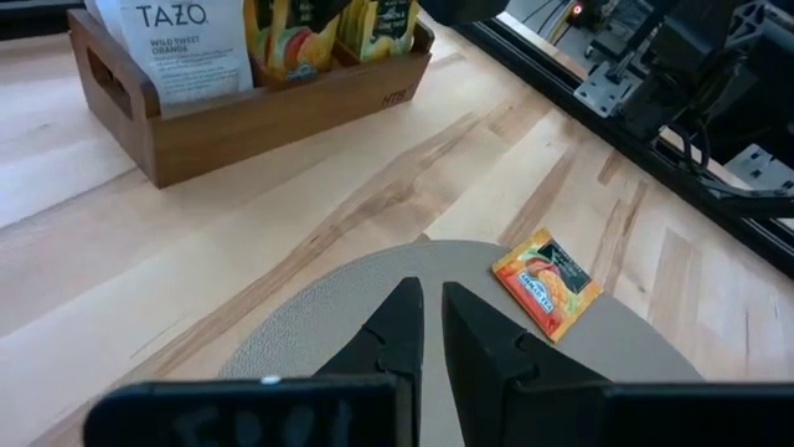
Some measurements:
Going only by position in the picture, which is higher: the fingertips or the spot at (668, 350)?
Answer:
The fingertips.
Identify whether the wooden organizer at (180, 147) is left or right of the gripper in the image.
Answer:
Left.
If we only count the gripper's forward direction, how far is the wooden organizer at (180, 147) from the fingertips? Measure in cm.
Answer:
12.8 cm.
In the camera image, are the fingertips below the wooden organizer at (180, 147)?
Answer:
Yes.
